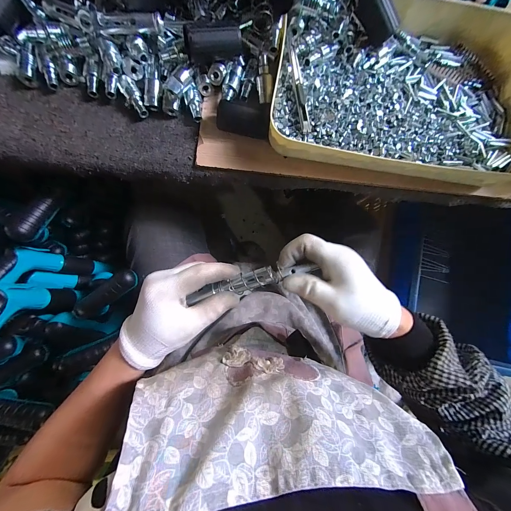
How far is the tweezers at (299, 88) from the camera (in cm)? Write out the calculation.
Edge pixels: (288, 28), (308, 134)
Physical size across the line of sight ≈ 12.8 cm
Size in pixels = √((308 - 288)² + (134 - 28)²) = 108 px
Focal length ≈ 230 px
Distance from the camera = focal length · physical size / size in pixels = 230 · 12.8 / 108 = 27.3 cm
